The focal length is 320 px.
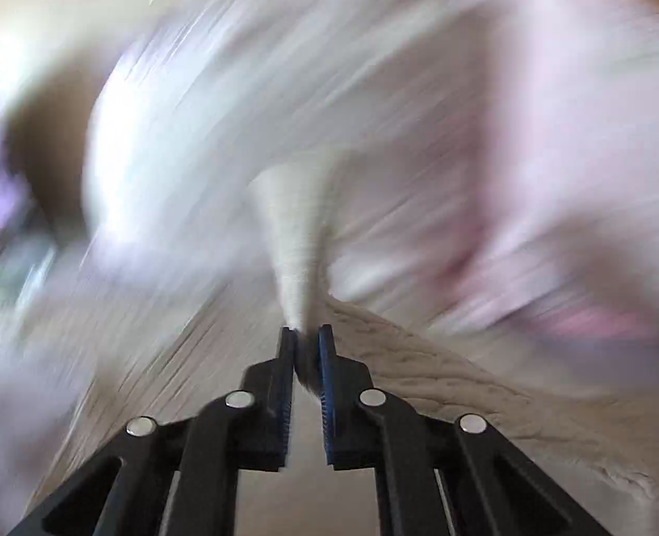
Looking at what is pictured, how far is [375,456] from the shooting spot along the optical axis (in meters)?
0.063

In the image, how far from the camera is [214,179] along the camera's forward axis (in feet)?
0.840

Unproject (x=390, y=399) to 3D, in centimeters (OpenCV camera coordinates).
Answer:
(1.6, 3.3, 7.6)

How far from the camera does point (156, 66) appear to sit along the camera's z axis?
0.788 feet

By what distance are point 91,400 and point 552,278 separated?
0.418 metres

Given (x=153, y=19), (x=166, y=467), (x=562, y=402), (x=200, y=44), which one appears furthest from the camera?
(x=153, y=19)

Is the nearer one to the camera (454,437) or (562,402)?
(454,437)

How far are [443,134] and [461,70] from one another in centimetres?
5.5

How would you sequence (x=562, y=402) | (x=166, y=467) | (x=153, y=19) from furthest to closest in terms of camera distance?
(x=153, y=19) > (x=562, y=402) > (x=166, y=467)

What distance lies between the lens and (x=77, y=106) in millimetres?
429

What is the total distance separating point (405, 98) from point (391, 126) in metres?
0.024

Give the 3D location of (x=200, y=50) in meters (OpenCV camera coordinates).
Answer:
(-0.109, -0.189, 0.217)

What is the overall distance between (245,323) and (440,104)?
245 mm

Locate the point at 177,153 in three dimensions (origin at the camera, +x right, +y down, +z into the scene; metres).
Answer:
(-0.136, -0.103, 0.254)

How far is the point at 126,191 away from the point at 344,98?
0.251 meters

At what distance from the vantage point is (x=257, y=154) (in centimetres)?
24.0

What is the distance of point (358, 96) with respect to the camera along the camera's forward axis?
20.9cm

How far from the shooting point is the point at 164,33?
9.27 inches

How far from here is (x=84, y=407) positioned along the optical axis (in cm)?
21.0

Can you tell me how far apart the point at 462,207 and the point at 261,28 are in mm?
220

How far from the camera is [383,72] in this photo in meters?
0.199

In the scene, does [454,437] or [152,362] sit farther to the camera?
[152,362]

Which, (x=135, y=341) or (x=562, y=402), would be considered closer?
(x=562, y=402)
